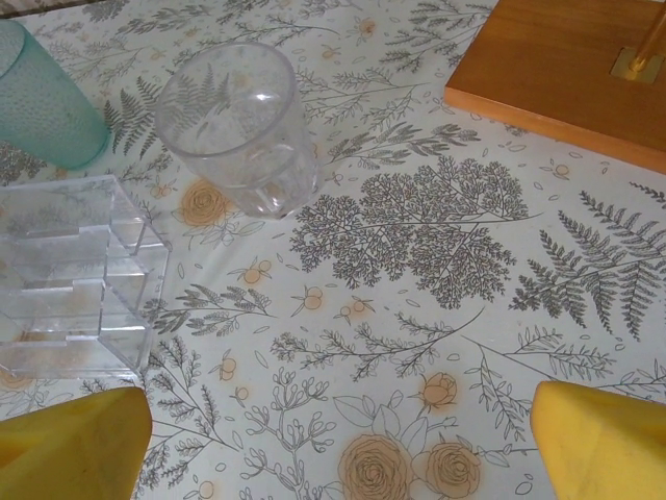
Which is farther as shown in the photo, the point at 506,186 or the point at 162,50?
the point at 162,50

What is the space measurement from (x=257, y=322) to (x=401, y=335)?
9.3 centimetres

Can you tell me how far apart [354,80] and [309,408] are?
250mm

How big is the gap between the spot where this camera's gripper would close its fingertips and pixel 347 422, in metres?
0.151

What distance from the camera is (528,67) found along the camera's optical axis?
0.915 ft

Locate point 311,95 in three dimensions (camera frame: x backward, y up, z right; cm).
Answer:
(-33.3, 12.7, -2.0)

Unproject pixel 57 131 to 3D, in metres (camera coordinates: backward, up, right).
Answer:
(-0.309, 0.091, -0.214)

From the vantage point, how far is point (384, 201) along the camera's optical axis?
0.281 meters

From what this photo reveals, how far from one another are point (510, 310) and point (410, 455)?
99 millimetres

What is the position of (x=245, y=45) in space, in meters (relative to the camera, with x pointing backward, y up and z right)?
(-0.237, 0.120, -0.053)

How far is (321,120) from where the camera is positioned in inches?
12.62

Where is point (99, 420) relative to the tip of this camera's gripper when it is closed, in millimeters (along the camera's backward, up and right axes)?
(18, 4, -46)

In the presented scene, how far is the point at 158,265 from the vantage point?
0.977 feet

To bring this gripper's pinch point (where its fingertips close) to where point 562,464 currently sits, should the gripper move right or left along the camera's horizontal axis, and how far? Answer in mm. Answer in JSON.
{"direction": "right", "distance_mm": 46}

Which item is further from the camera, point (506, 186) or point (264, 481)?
point (506, 186)

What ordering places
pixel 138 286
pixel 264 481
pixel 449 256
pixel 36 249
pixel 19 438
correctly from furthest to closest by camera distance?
pixel 36 249 → pixel 138 286 → pixel 449 256 → pixel 264 481 → pixel 19 438

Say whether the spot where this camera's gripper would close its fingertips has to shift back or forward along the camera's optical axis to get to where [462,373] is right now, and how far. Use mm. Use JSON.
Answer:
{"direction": "forward", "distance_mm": 135}

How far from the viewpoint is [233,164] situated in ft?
0.710

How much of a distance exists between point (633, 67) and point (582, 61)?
0.030 metres

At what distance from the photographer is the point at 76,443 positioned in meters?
0.069

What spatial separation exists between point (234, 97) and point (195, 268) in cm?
12.1

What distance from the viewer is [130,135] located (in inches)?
14.08

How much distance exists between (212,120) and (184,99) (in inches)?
0.93

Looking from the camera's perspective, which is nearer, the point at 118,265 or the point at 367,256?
the point at 367,256

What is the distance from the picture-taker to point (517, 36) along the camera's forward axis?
0.290 m

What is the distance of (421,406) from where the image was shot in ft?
0.741

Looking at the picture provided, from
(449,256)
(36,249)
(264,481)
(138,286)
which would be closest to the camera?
(264,481)
